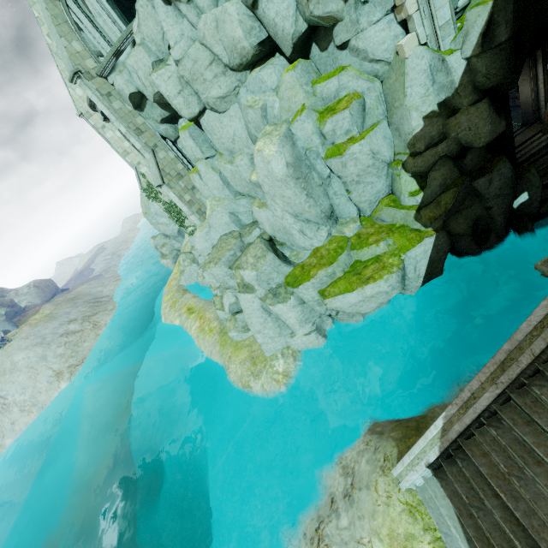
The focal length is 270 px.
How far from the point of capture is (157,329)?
27.4m

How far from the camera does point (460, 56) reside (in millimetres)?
8398

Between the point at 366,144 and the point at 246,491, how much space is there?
1439 cm

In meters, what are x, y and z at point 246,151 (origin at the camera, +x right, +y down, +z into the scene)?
(-1.46, -6.46, 14.41)

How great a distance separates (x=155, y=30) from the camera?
12133 mm

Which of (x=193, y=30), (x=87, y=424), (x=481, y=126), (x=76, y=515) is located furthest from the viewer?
(x=87, y=424)

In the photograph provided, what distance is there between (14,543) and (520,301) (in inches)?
1450

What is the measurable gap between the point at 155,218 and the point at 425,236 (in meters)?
29.4

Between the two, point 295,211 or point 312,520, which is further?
point 295,211

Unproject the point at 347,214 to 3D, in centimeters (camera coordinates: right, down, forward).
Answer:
(343, -278, 1282)

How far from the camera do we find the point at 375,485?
742cm

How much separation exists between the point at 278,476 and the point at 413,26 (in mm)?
16123

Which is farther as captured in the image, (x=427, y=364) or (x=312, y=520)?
(x=427, y=364)

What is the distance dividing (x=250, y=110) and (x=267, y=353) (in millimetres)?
11525

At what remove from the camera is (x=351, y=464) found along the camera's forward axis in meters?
8.77

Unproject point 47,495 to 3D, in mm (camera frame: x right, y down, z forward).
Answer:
(-18778, 18352, 22719)

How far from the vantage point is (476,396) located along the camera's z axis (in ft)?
18.7

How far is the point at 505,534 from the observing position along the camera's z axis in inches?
198

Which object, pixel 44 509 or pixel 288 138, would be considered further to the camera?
pixel 44 509

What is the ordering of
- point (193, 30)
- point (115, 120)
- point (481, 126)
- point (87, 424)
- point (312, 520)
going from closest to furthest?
point (312, 520) → point (481, 126) → point (193, 30) → point (115, 120) → point (87, 424)

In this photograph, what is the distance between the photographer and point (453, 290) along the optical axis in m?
11.8

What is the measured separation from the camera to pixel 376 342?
1228cm

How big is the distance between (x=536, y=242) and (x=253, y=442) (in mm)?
14372
